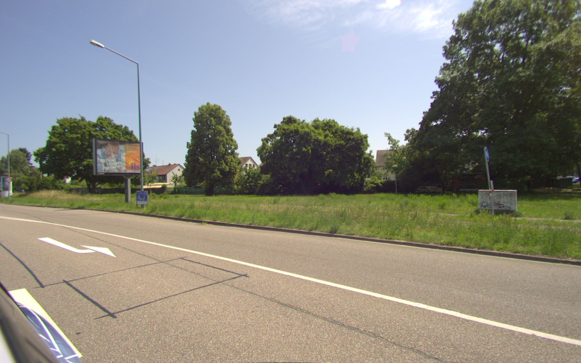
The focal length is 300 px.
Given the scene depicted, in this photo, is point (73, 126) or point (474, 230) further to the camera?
point (73, 126)

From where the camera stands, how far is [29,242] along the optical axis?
899 centimetres

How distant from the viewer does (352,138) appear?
3694cm

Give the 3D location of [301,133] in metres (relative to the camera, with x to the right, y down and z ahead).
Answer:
(1.87, -5.42, 36.14)

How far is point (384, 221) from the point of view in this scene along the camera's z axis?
10591 millimetres

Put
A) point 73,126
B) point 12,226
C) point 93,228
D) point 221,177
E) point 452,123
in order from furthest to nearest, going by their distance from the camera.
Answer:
point 73,126
point 221,177
point 452,123
point 12,226
point 93,228

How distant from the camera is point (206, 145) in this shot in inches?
1913

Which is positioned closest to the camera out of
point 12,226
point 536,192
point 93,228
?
point 93,228

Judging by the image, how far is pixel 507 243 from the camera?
271 inches

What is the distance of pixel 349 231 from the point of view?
9.20 metres

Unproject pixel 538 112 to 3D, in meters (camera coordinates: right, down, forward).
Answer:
(24.52, -6.42, 29.34)

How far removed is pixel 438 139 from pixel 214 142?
3180 cm

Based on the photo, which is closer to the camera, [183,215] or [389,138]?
[183,215]

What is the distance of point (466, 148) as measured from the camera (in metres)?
30.8

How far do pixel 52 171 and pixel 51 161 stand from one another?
18.1 ft

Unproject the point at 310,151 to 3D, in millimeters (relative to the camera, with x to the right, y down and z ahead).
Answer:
(2935, -3374, 35910)

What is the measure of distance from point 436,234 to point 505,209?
25.8ft

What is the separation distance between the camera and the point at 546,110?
3129cm

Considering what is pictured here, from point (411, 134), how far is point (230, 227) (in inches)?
1100

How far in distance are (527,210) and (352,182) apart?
22.6m

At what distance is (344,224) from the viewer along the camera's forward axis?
36.5 ft

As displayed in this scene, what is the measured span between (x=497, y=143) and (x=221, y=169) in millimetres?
35339

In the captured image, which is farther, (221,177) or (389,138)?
(221,177)
